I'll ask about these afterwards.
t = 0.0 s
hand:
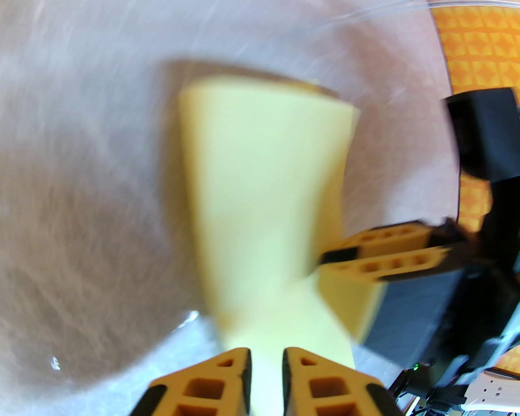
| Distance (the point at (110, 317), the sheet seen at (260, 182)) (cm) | 8.2 |
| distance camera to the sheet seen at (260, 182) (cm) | 11.6 |
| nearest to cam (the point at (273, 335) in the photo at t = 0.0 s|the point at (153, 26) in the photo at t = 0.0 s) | point at (153, 26) in the photo at t = 0.0 s |
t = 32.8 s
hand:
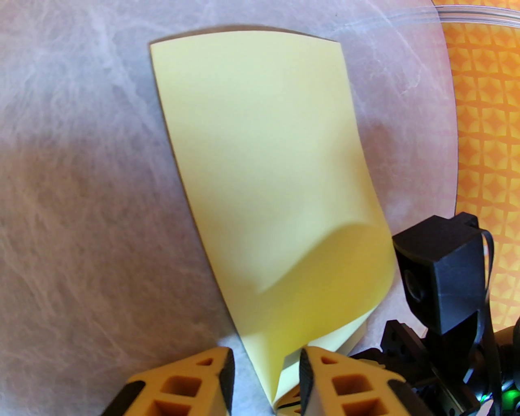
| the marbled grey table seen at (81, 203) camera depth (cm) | 5.6 |
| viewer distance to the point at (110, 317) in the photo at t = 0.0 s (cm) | 8.1 |
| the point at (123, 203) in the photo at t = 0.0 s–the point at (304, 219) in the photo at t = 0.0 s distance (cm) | 8.8 |
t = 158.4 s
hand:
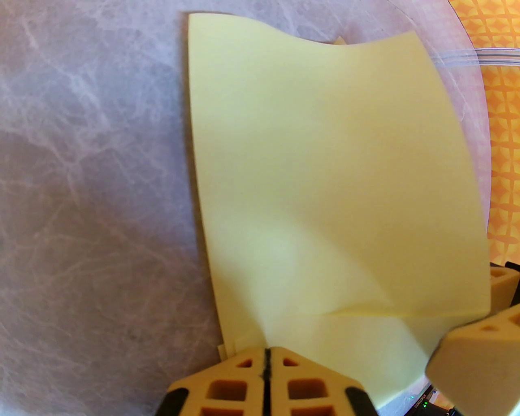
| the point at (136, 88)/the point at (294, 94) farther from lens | point at (294, 94) |
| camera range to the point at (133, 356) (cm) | 6.6 |
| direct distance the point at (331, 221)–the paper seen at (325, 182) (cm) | 1.4 |
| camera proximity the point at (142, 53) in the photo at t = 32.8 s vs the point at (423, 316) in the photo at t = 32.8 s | point at (142, 53) in the photo at t = 32.8 s |
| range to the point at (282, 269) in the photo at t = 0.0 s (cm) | 13.2 |
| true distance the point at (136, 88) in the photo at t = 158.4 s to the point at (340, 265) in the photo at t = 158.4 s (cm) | 8.8 |
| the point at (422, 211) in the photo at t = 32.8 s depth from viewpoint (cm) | 24.2 |
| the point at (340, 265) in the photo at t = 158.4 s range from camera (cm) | 9.6 |
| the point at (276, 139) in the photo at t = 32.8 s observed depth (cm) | 9.4 |
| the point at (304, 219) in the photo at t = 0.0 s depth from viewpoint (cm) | 13.7 |
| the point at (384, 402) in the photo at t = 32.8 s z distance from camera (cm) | 5.1 |
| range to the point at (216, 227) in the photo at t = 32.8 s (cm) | 8.4 |
